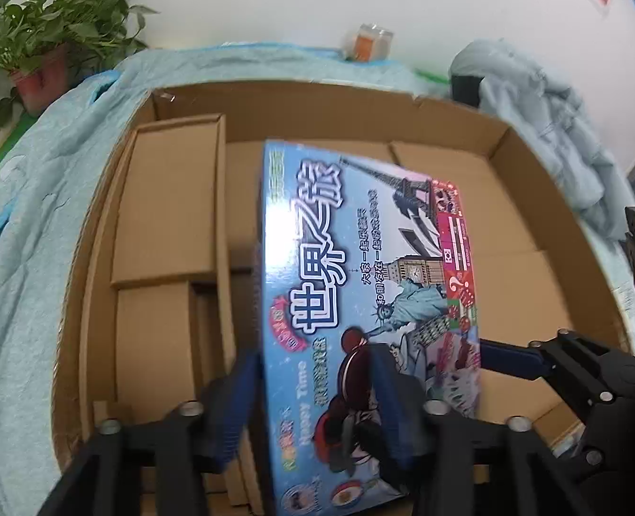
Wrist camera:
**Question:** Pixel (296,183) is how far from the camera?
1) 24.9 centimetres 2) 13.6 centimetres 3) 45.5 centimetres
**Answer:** 2)

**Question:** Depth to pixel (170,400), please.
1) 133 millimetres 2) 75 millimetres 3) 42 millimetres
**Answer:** 1)

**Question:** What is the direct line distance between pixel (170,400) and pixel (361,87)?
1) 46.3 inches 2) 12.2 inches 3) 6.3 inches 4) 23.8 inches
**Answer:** 2)

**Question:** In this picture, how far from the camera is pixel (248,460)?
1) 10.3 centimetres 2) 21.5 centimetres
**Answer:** 1)

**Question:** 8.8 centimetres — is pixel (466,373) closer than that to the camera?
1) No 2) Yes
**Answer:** 1)

